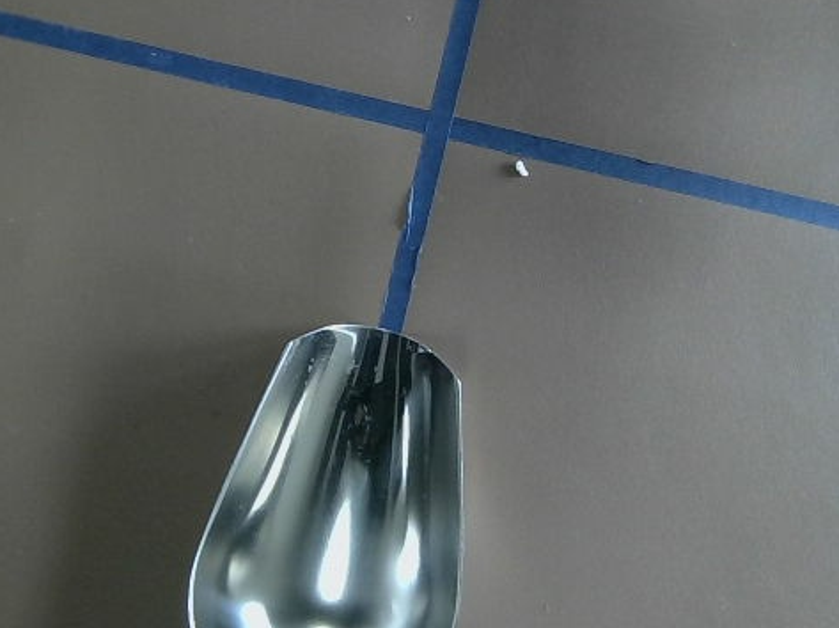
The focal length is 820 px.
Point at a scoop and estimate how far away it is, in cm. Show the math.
Pixel: (323, 593)
Edges: (210, 518), (460, 518)
Size in pixels = 460 - 210 = 250 px
Physical size ≈ 9.5 cm
Depth = focal length × physical size / size in pixels = 820 × 9.5 / 250 = 31.2 cm
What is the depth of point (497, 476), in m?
0.337
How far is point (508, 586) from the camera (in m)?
0.335
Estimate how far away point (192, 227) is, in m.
0.339
